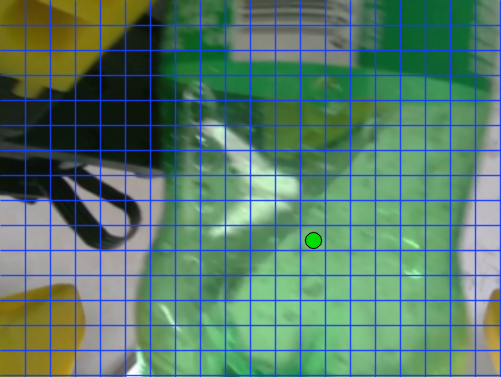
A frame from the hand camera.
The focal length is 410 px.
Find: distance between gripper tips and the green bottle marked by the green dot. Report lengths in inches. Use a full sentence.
The separation between the fingertips and the green bottle marked by the green dot measures 1.2 inches.
